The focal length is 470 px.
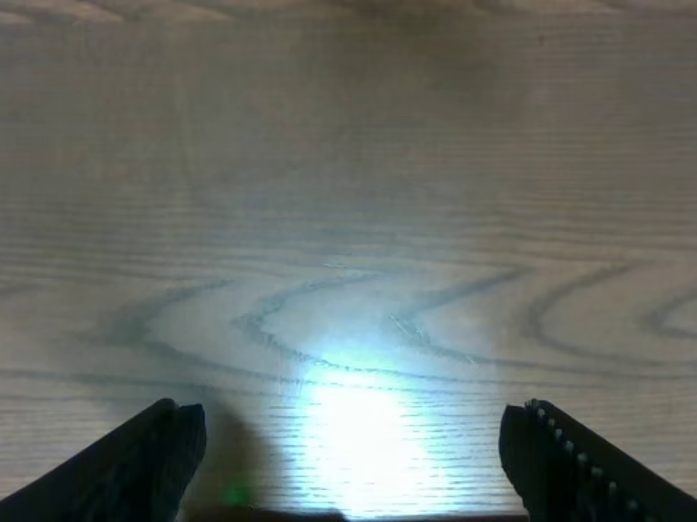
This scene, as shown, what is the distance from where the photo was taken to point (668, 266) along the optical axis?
35.0 cm

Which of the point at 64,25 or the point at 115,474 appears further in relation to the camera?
the point at 64,25

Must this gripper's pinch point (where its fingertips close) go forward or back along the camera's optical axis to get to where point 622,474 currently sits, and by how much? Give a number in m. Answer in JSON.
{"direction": "back", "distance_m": 0.031}

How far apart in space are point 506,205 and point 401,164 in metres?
0.08

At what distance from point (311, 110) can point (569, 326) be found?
0.819 ft

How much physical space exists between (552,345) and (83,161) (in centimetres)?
36.8

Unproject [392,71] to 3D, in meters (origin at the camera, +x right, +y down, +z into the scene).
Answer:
(0.031, -0.132, 0.329)

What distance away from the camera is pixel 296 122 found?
33.1 cm

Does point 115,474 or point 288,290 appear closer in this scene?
point 115,474

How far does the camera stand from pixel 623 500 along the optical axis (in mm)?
61

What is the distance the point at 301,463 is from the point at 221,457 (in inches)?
2.42

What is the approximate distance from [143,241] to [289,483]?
0.704 ft

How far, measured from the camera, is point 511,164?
339mm

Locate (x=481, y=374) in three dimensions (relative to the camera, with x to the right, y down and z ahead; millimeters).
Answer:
(101, 87, 358)

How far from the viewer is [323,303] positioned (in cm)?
34.8

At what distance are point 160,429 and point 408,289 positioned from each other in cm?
27.5

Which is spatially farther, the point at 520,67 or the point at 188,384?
the point at 188,384

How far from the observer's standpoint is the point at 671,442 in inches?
14.49

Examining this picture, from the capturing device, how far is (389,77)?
32.9cm

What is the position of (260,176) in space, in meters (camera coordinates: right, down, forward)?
(-0.062, -0.060, 0.335)

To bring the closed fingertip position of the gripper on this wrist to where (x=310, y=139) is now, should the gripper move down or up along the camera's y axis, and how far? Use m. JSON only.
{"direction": "up", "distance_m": 0.119}

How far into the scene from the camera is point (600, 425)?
1.197 ft

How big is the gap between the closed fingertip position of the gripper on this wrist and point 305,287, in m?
0.25

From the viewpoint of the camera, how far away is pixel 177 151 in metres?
0.33

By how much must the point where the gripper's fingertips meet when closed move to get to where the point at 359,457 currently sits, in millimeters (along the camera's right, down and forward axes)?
(8, 118, 269)
